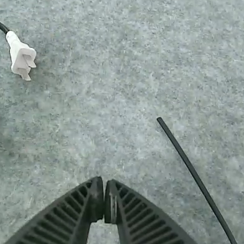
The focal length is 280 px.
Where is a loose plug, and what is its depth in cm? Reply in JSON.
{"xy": [22, 56], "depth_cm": 22.1}
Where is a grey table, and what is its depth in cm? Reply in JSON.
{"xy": [169, 63], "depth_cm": 26.3}
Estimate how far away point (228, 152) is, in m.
0.236
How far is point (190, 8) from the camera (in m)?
0.293
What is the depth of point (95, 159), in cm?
21.6
